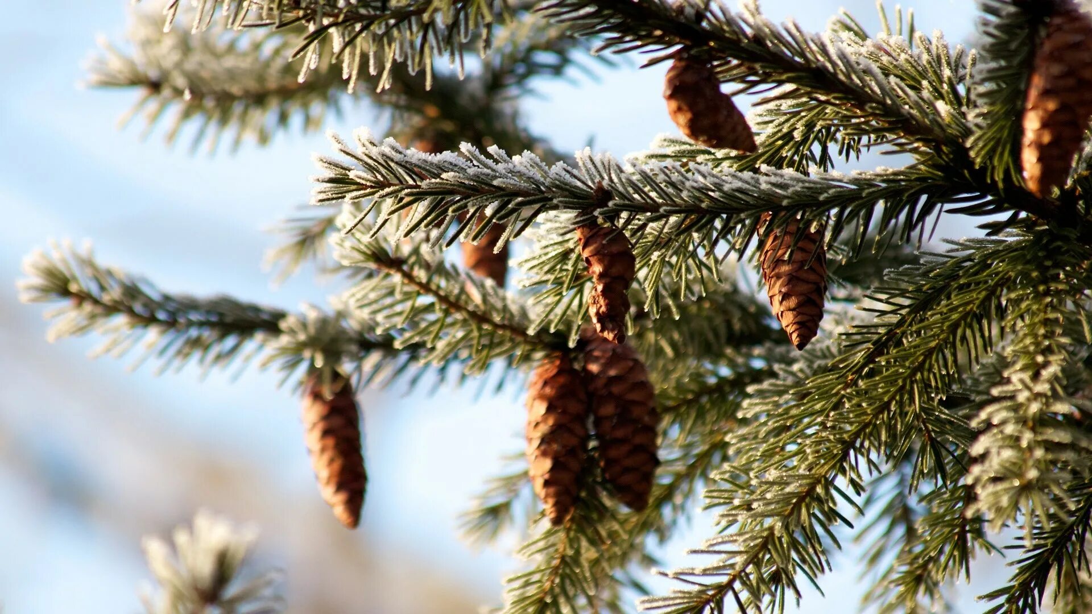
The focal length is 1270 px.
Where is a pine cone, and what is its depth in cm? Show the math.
Pixel: (621, 418)
Edge pixels: (606, 340), (639, 508)
Size in the image = sqrt((639 - 606)^2 + (508 - 340)^2) = 171 px
True size: about 5.5 cm
Depth = focal length * true size / size in the image = 1270 * 5.5 / 171 = 40.8 cm
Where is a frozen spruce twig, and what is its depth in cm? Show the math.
Pixel: (207, 571)
Edge pixels: (148, 560), (277, 581)
Size in the image = sqrt((277 - 148)^2 + (581 - 560)^2) = 131 px
True size: about 4.4 cm
Depth = focal length * true size / size in the image = 1270 * 4.4 / 131 = 42.7 cm
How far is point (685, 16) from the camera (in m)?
0.313
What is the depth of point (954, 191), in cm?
33.0
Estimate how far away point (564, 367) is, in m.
0.419
